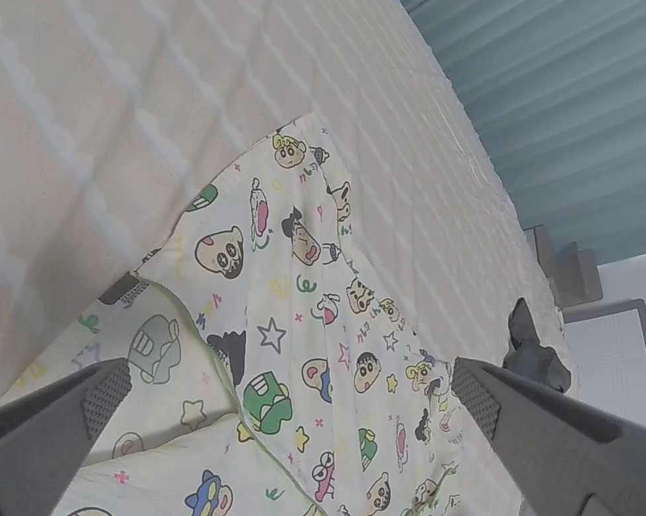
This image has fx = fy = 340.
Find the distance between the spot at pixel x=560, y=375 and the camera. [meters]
0.777 meters
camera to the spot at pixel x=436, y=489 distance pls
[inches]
17.4 inches
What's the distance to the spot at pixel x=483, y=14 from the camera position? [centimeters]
102.2 centimeters
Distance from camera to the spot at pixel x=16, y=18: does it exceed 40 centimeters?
no
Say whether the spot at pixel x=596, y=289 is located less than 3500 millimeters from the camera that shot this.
yes
